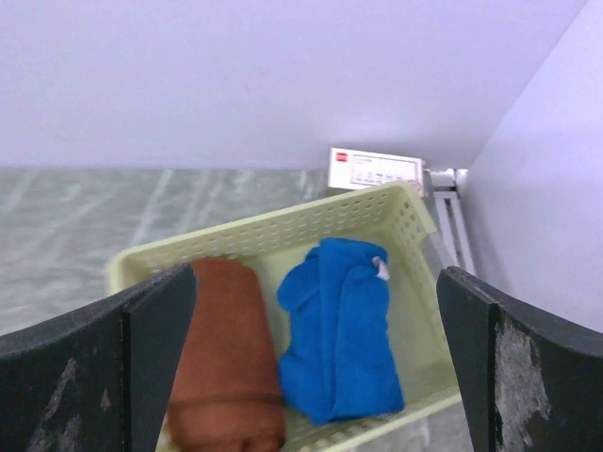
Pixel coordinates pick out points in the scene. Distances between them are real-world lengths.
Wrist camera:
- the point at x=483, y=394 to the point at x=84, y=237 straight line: 0.456 m
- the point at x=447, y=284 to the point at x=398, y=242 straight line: 0.329 m
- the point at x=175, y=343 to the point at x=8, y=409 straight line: 0.068 m
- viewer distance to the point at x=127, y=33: 0.345 m
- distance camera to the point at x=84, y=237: 0.459 m
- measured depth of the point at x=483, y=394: 0.101 m
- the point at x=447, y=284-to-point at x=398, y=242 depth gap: 0.323 m
